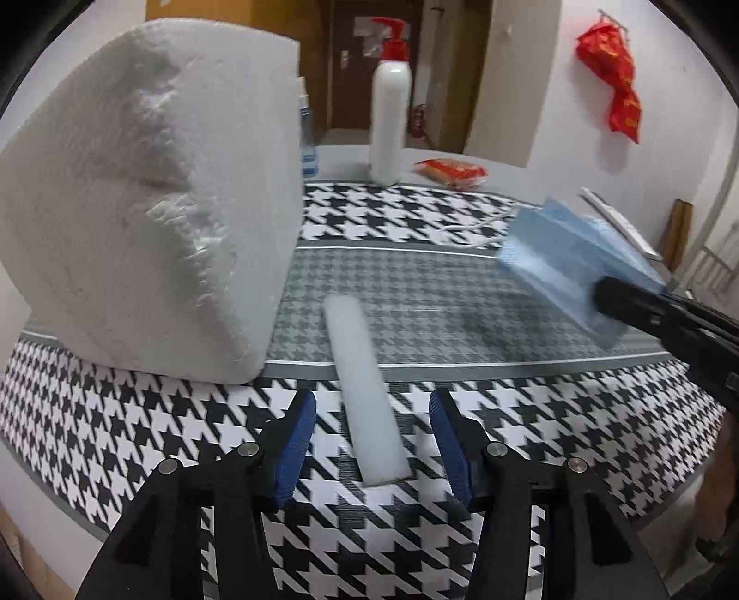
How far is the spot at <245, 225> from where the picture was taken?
Along the camera's viewing axis, the spot at <245, 225> is 10.8 centimeters out.
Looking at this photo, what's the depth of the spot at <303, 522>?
From the lens, the spot at <303, 522> is about 10.1 centimeters away.
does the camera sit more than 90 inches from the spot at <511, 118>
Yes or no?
no
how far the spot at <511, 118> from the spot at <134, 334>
Straight-line distance, the spot at <511, 118> to the spot at <134, 334>: 169.0 centimeters.
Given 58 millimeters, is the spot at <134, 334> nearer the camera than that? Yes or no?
no
